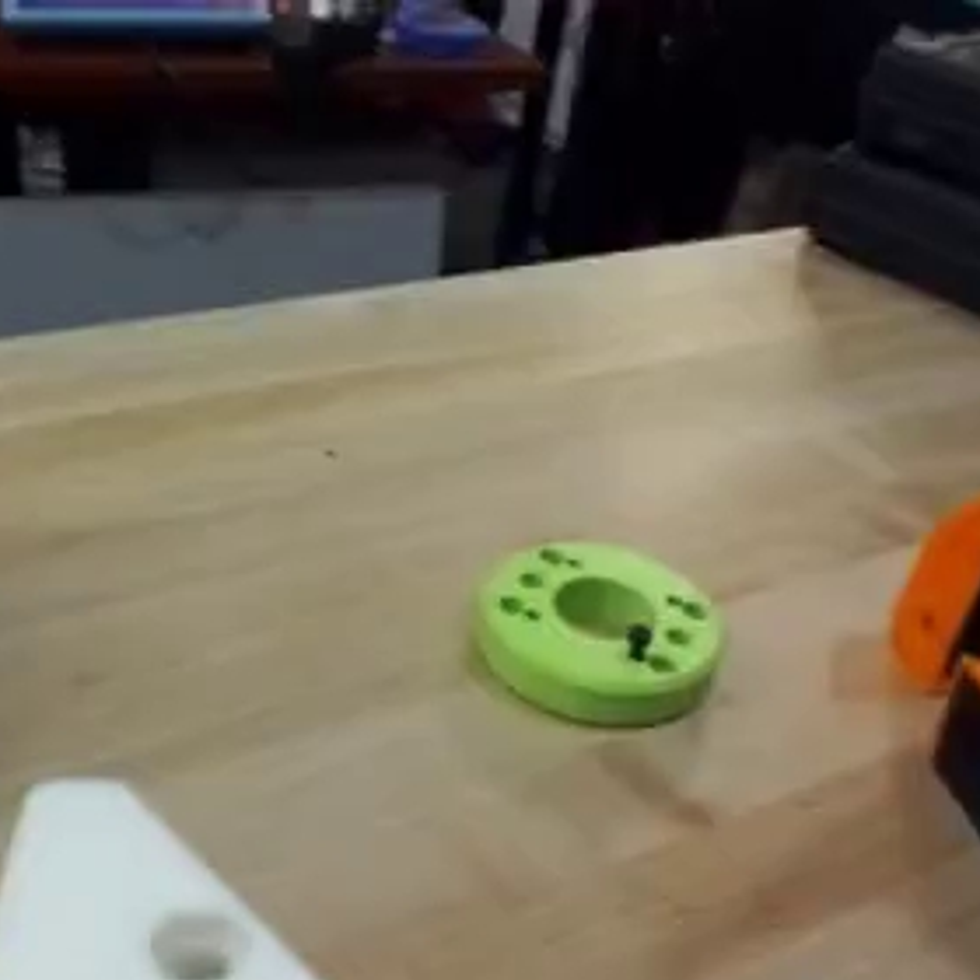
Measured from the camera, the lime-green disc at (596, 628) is 48.7 cm away.
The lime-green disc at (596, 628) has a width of 8.6 cm.
